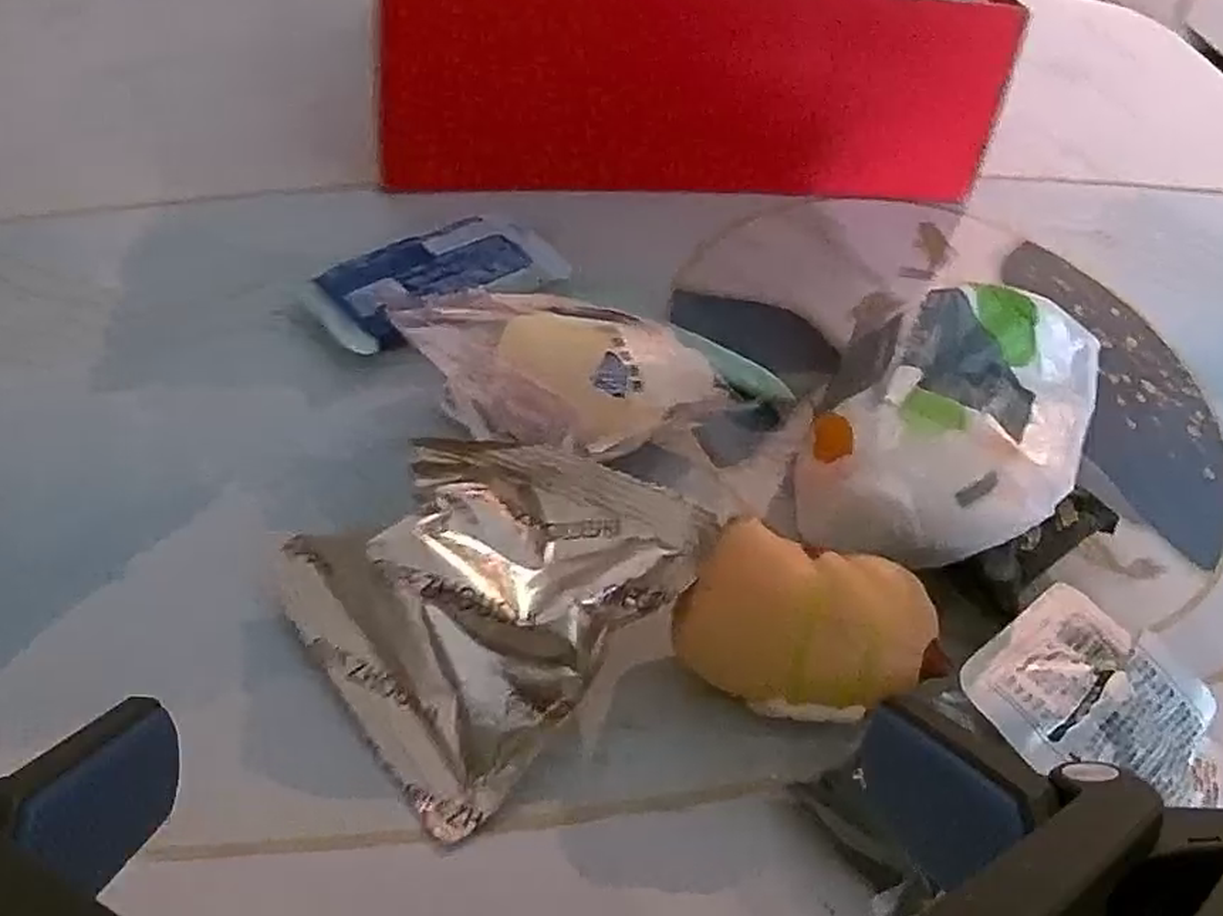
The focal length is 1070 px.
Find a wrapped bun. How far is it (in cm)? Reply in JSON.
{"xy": [564, 375], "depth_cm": 31.1}
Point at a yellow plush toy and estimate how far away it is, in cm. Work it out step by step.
Pixel: (806, 617)
Edge pixels: (781, 716), (833, 551)
Size in the image = √((833 - 781)² + (716 - 551)²) = 173 px
True size ≈ 4.6 cm
Depth = focal length × true size / size in the image = 1070 × 4.6 / 173 = 28.5 cm
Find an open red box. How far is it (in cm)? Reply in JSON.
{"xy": [692, 91], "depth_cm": 42.0}
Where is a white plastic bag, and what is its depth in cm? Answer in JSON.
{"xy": [962, 418], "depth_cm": 28.7}
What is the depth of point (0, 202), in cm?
43.7
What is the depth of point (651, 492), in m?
0.293
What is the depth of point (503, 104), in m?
0.418
